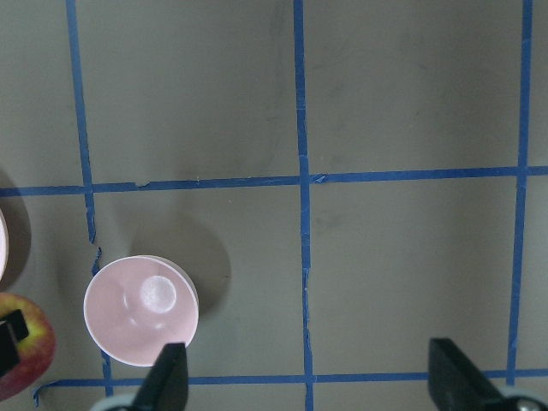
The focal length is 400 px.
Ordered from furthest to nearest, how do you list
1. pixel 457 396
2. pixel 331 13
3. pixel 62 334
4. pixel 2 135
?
pixel 62 334
pixel 2 135
pixel 331 13
pixel 457 396

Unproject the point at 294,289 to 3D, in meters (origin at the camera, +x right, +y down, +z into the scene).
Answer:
(0.022, 0.095, 0.455)

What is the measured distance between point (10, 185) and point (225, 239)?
0.251m

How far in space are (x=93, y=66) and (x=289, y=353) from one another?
0.389 m

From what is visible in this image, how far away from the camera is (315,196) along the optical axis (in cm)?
43.9

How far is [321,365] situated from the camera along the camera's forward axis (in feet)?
1.534

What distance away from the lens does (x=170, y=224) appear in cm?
44.9

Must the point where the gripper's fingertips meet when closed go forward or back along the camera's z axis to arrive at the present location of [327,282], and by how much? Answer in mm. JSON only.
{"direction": "forward", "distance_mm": 292}

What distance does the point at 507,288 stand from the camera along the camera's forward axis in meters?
0.447

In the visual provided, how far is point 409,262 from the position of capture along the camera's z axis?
446 mm

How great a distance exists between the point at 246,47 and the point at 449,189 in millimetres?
266

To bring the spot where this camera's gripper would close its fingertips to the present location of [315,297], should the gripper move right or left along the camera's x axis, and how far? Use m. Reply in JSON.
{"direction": "right", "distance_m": 0.034}

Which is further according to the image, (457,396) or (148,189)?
(148,189)

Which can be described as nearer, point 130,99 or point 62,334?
point 130,99

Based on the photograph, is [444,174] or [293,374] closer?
[444,174]

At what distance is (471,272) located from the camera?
0.445 metres

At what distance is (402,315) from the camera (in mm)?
455

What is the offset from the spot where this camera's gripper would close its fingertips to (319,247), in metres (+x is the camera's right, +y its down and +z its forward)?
(0.038, -0.012, 0.286)

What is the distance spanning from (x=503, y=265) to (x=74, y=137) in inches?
19.64

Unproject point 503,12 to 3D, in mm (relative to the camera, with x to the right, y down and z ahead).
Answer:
(235, -200, 406)

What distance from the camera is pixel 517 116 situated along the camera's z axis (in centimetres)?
42.0

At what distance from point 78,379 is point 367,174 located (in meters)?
0.423

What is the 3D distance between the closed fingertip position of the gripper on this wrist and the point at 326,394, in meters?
0.357

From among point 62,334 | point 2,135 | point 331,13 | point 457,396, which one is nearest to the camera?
point 457,396

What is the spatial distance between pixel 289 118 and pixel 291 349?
0.871 feet

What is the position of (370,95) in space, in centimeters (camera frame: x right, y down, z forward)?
(10.1, -11.8, 42.2)

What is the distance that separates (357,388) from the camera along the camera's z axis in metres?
0.470
